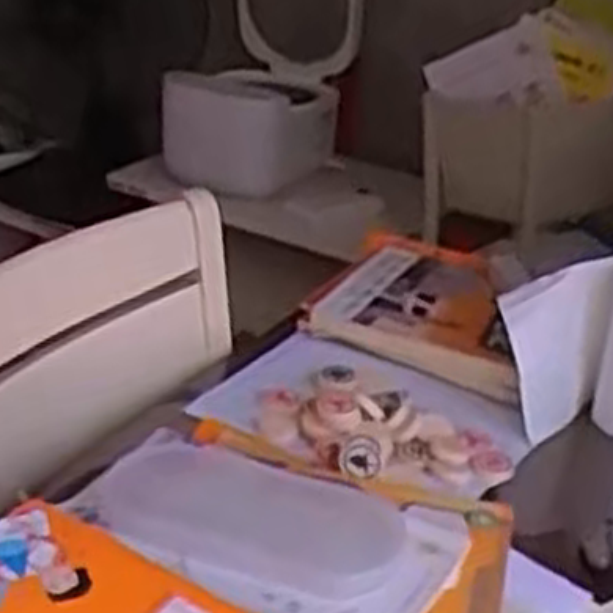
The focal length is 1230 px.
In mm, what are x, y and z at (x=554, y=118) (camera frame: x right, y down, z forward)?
(341, -257, 1728)

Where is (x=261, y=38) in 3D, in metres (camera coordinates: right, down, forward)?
(-0.086, -0.509, 2.394)

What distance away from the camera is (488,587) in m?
0.841

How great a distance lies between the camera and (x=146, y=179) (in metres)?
2.237

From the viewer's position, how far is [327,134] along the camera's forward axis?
2.319 m

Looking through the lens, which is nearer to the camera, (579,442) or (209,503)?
(209,503)

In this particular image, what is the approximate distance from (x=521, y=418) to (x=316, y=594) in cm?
37.4

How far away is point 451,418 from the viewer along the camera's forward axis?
113.1 cm

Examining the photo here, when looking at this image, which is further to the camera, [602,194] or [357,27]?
[357,27]

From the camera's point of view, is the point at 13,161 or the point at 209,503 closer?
the point at 209,503

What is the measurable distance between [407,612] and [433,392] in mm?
367

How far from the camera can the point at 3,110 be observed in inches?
103.88

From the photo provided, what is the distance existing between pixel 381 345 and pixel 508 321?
0.482ft

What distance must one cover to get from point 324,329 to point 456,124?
0.678m

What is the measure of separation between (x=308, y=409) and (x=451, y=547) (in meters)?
0.247

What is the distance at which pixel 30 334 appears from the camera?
3.645ft

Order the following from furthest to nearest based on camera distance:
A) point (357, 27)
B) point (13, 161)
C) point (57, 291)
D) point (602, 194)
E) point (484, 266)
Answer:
point (13, 161) → point (357, 27) → point (602, 194) → point (484, 266) → point (57, 291)

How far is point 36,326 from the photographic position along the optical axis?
1114 millimetres

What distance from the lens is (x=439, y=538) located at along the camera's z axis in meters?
0.913

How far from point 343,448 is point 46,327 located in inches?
11.78

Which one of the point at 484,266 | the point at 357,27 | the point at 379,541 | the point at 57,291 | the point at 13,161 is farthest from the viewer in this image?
the point at 13,161

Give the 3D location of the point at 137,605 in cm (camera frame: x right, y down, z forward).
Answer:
(-10.8, 19.1, 76.7)

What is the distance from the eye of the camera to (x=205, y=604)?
2.486 feet
